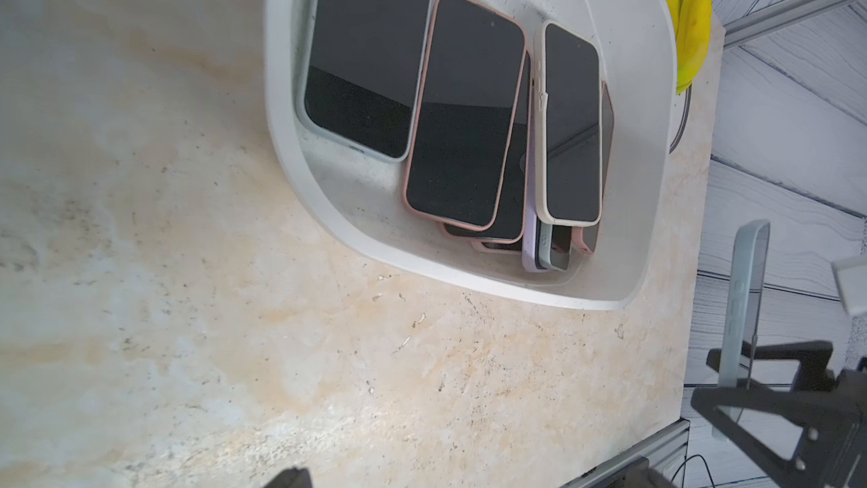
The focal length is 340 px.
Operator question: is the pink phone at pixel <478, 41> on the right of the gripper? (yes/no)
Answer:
yes
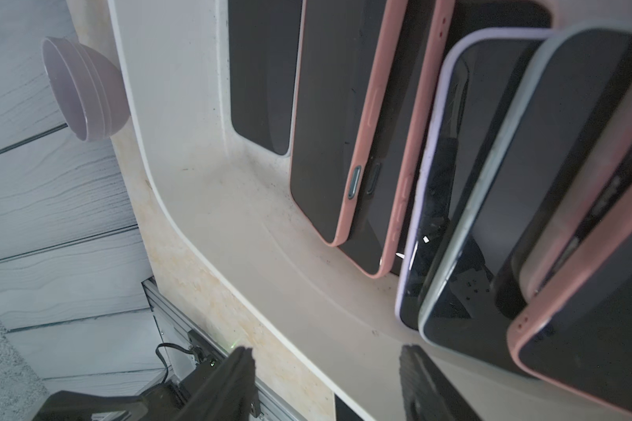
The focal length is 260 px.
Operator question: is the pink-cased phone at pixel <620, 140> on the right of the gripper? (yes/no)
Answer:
yes
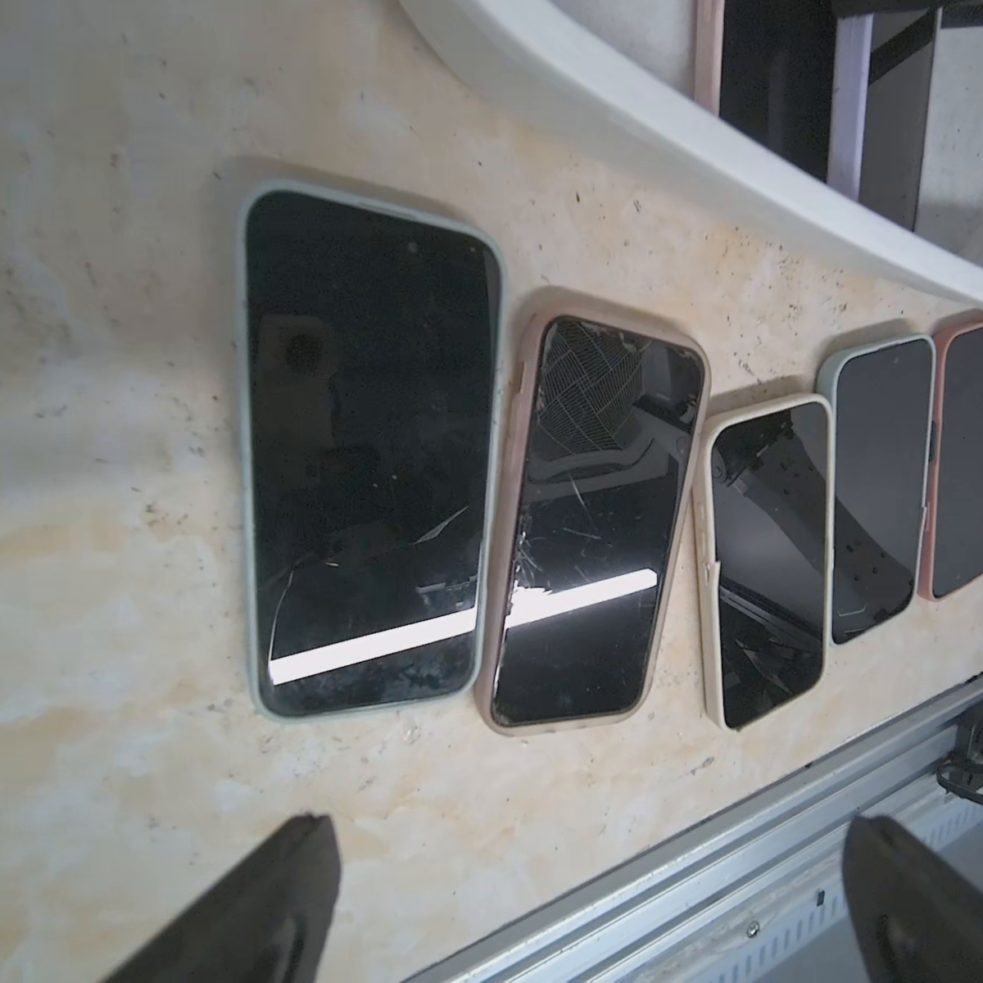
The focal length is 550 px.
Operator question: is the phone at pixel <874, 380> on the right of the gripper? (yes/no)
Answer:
yes
